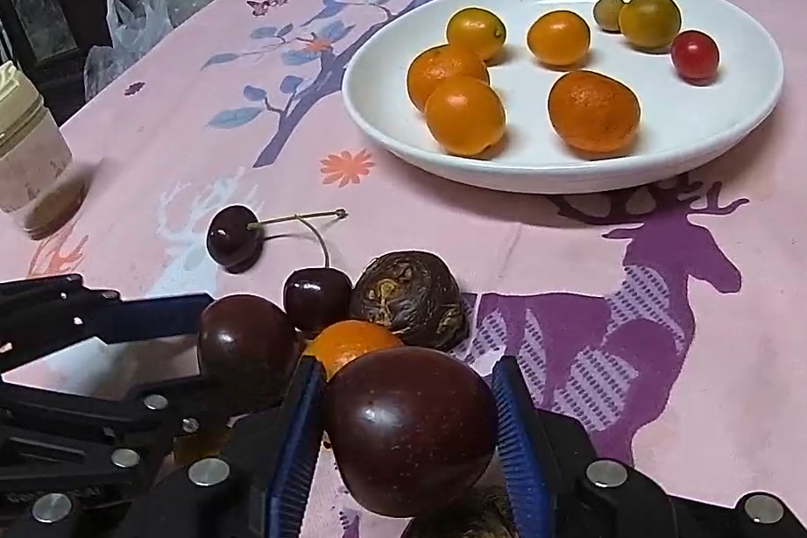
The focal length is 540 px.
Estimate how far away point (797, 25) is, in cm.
29.5
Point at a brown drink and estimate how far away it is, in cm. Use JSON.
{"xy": [17, 156], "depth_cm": 30.2}
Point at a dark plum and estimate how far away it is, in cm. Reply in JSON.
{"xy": [411, 431], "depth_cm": 10.4}
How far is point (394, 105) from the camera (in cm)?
31.0
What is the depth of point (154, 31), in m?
1.172
